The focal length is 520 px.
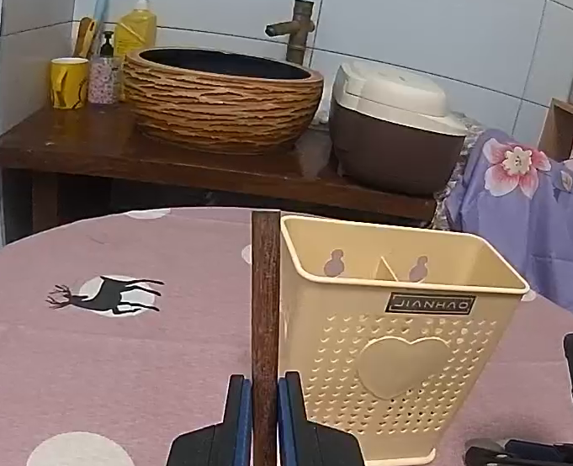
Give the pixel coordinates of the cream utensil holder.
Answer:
[398,350]

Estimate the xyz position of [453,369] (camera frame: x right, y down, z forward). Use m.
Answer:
(0.103, 0.082, 0.296)

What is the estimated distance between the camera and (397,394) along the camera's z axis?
296mm

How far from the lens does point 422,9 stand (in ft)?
3.85

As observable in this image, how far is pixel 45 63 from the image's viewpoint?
0.98 m

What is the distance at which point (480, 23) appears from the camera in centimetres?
119.5

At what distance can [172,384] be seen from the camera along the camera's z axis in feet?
1.22

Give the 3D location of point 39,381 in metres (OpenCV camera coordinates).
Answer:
(-0.183, 0.109, 0.340)

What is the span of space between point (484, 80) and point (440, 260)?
1105 millimetres

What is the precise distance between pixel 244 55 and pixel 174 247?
2.217ft

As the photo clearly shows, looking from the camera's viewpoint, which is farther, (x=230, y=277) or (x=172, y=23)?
(x=172, y=23)

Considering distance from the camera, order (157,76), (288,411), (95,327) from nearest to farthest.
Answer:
(288,411) < (95,327) < (157,76)

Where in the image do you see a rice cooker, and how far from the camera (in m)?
(389, 130), 0.795 m

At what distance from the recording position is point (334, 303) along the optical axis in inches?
10.00

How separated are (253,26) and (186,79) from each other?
1.468 ft

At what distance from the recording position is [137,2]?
42.12 inches

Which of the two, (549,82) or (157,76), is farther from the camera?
(549,82)

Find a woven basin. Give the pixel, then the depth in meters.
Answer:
(222, 97), 0.807 meters

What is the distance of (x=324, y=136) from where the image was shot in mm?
1108

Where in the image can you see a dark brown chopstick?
[263,299]

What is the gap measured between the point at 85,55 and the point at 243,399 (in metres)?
1.17
